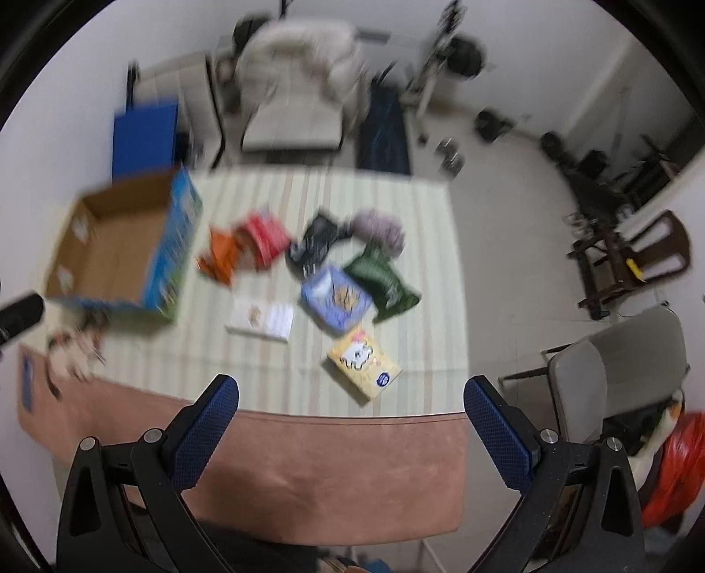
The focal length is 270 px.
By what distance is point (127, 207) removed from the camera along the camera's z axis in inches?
18.37

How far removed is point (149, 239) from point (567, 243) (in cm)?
241.3

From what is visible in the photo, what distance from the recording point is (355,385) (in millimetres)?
473

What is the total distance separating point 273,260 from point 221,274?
3.93 inches

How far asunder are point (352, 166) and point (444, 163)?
637mm

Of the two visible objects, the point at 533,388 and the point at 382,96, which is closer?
the point at 533,388

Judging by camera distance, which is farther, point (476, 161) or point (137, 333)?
point (476, 161)

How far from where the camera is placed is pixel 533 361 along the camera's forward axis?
1260 millimetres

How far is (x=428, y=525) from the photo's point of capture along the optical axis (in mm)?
396

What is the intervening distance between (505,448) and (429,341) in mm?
439

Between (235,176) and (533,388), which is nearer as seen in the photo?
(235,176)

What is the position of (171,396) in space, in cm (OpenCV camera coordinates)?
(-34.7, 19.4, 42.4)

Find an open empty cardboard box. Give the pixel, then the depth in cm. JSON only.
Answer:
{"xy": [119, 247], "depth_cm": 47.3}

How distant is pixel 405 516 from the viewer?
0.403 metres

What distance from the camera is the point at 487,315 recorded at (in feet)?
4.250

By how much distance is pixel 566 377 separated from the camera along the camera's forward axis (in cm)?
79.8

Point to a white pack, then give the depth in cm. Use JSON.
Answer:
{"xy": [262, 315], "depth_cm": 48.8}

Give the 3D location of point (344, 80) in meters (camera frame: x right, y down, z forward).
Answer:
(-0.021, -0.936, 0.902)

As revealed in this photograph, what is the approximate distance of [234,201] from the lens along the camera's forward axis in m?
0.542

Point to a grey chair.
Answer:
(617, 375)
